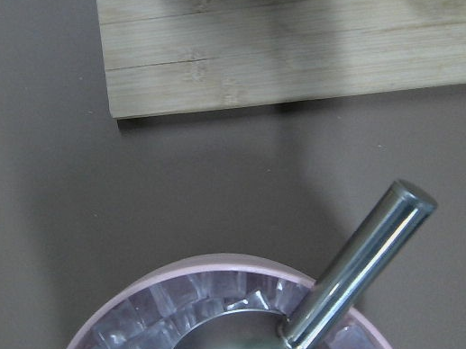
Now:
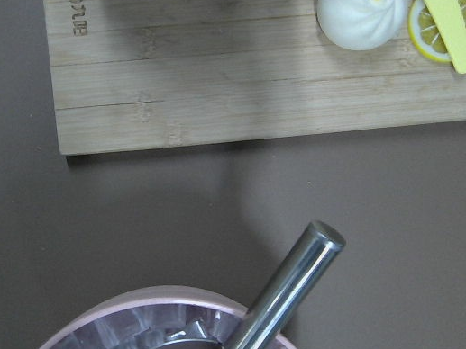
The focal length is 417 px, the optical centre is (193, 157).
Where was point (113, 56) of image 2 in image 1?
[164, 10]
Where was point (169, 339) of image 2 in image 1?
[228, 309]
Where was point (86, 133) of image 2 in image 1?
[138, 95]
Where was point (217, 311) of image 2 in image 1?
[280, 281]
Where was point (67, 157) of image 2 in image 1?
[118, 121]
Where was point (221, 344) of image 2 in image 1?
[286, 316]
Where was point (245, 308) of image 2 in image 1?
[312, 280]
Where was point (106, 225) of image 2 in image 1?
[159, 191]
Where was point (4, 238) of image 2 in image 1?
[57, 204]
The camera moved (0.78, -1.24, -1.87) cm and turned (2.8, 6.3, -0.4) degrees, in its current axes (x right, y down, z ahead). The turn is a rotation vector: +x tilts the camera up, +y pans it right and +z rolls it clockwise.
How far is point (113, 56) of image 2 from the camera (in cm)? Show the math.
Same point in image 1: (164, 10)
Lens distortion: small
Without the rotation = (164, 10) rotated by (-2.8, -6.3, 0.4) degrees = (119, 30)
Parallax in y = 30 − 56 = -26 px
Pixels from centre = 30 − 157 = -127 px
Depth = (focal length × move down − pixels from centre × move ahead) ÷ parallax = (417 × (-1.24) − (-127) × (-1.87)) ÷ (-26) = (-517.08 − 237.49) ÷ (-26) = -754.57 ÷ (-26) = 29.0 cm
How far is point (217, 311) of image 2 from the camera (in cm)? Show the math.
Same point in image 1: (280, 281)
Lens distortion: small
Without the rotation = (280, 281) rotated by (-2.8, -6.3, 0.4) degrees = (233, 302)
Parallax in x = 233 − 217 = 16 px
Pixels from centre = 233 − 193 = 40 px
Depth = (focal length × move right − pixels from centre × move ahead) ÷ parallax = (417 × 0.78 − 40 × (-1.87)) ÷ 16 = (325.26 − (-74.8)) ÷ 16 = 400.06 ÷ 16 = 25.0 cm
